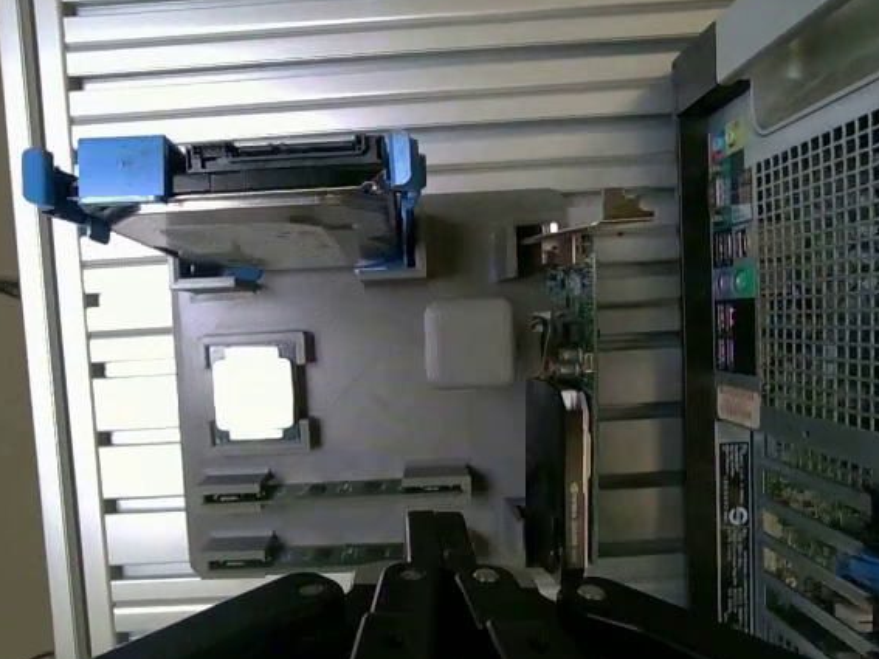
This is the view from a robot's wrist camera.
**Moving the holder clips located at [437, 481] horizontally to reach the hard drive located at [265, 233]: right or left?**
Left

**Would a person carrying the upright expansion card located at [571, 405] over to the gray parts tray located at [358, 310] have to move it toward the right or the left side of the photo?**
Left

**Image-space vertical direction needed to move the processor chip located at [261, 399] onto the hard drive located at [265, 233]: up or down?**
Up

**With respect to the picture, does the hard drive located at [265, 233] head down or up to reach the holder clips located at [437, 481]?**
Down

